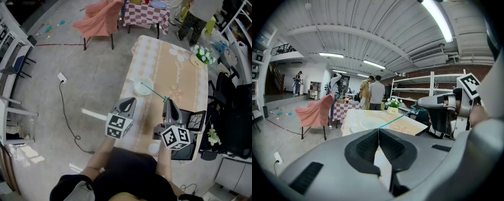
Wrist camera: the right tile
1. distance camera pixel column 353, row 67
It's roughly 155.0 in from the lens.
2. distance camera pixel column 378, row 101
It's roughly 70.8 in from the lens.
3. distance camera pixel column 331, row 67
It's roughly 144.5 in from the lens.
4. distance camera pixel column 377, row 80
It's roughly 68.1 in from the lens.
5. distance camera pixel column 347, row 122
It's roughly 11.8 in from the lens.
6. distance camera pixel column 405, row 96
It's roughly 118.2 in from the lens.
